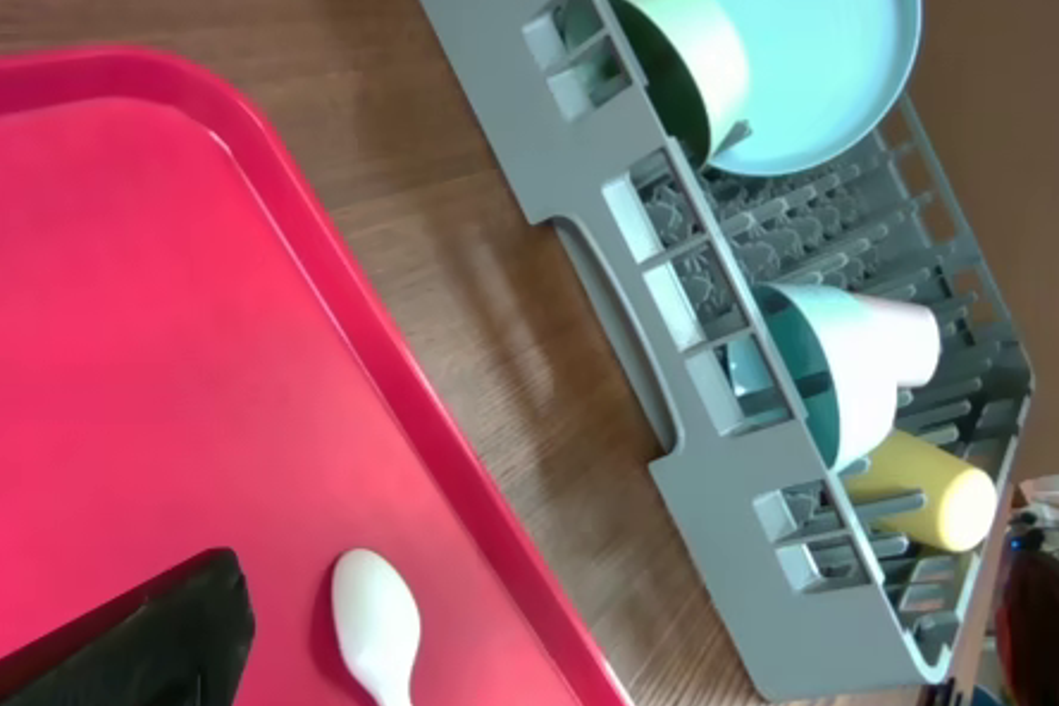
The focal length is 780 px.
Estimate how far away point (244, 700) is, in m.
0.26
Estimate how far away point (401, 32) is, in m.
0.42
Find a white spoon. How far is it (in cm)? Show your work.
Position in the image: (373, 597)
Edge pixels: (339, 645), (418, 645)
Apparent size = 418 - 339 = 79 px
True size: about 2.9 cm
Depth = focal length * true size / apparent size = 780 * 2.9 / 79 = 28.6 cm
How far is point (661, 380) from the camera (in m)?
0.43
